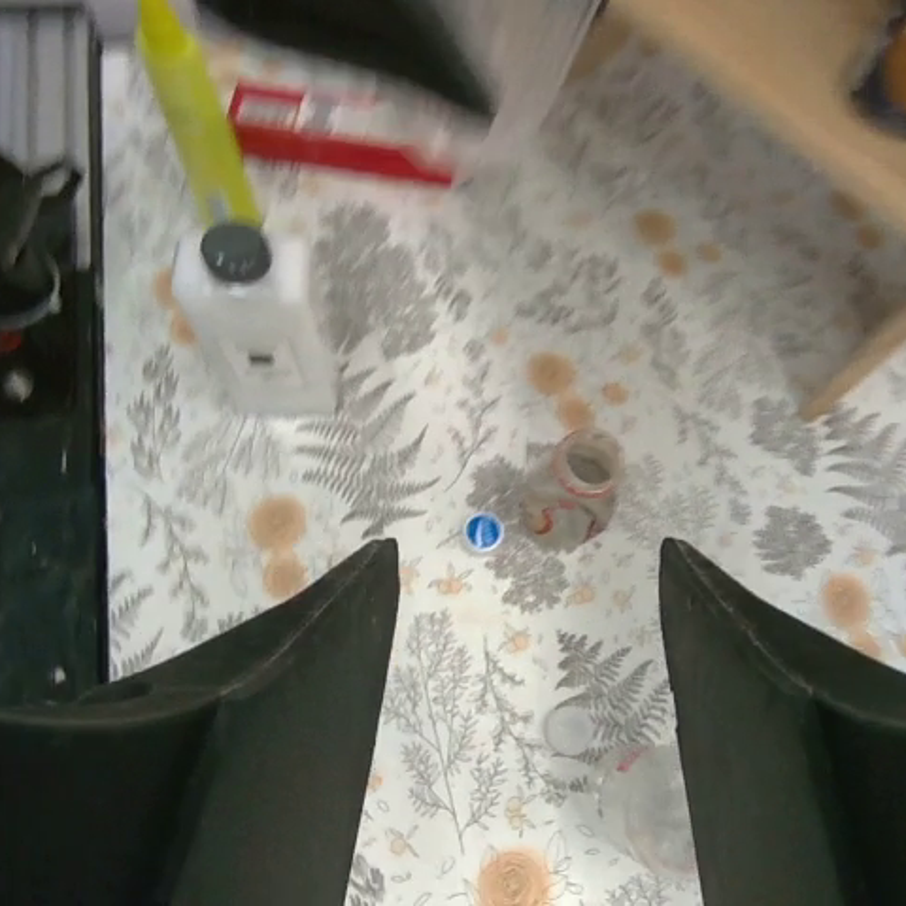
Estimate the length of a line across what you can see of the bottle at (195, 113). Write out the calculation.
Physical size: about 3.8 cm
Endpoints: (168, 124), (221, 104)
Size in the image = sqrt((221 - 168)^2 + (124 - 104)^2) = 57 px
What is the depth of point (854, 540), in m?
0.585
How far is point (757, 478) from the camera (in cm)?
59.3
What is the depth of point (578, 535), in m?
0.530
